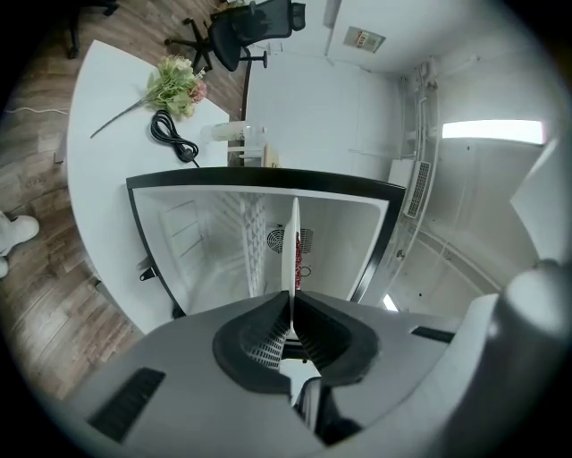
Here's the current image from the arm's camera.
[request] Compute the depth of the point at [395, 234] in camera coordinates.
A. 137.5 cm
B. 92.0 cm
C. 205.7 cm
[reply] C.
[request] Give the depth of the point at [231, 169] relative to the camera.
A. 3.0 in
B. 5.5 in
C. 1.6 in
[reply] B.
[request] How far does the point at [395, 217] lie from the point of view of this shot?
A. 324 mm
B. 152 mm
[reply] B.
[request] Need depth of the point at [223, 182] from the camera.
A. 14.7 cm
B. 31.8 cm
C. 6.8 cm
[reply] A.
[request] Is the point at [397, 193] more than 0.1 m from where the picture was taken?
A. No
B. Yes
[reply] B.
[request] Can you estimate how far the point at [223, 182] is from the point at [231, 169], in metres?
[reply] 0.018 m
